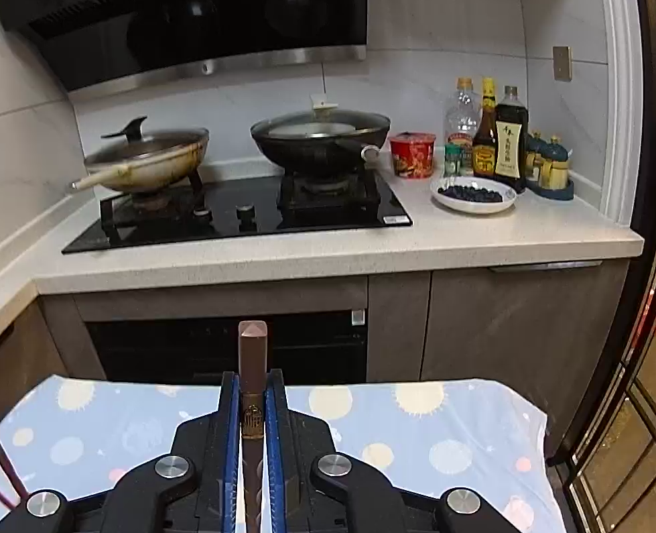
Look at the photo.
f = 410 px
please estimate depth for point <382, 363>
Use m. about 0.849 m
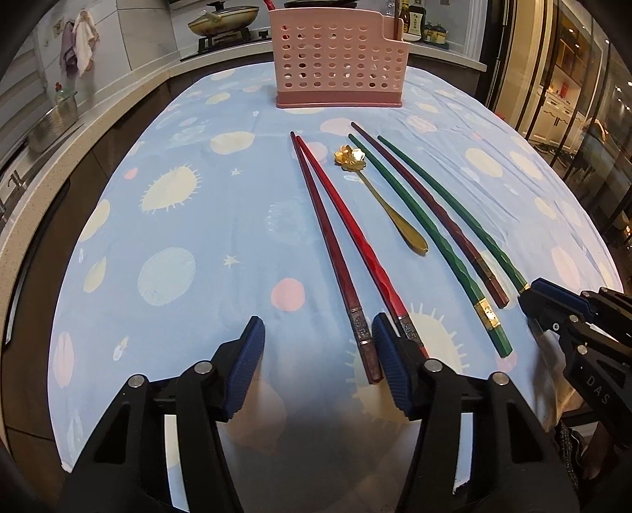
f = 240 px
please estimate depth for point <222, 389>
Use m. about 0.067 m
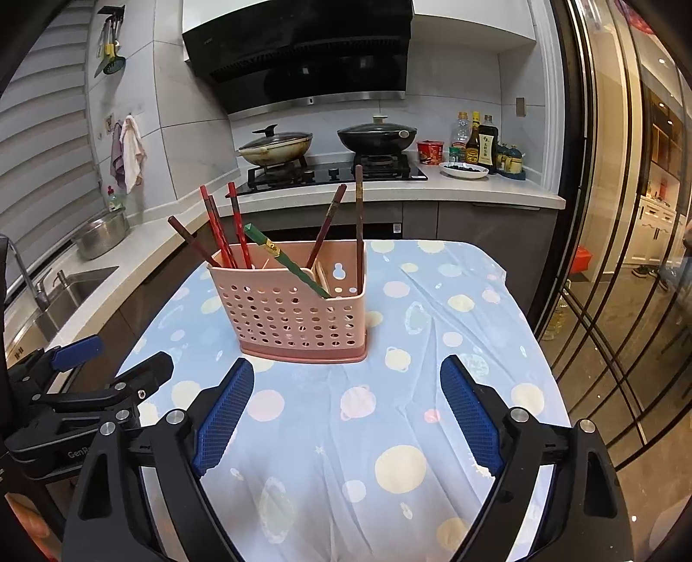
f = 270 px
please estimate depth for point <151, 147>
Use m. about 0.692 m
